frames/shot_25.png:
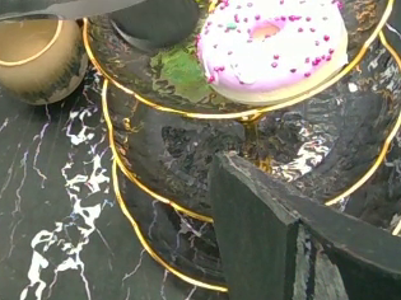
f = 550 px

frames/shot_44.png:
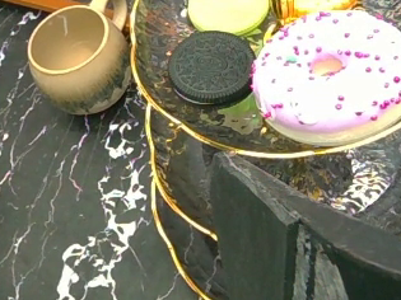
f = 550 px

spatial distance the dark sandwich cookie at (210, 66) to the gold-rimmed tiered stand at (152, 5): 5.3cm.
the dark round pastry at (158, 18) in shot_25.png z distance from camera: 28.8cm.
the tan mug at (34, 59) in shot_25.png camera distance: 49.3cm.
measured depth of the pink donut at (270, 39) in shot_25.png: 25.7cm.
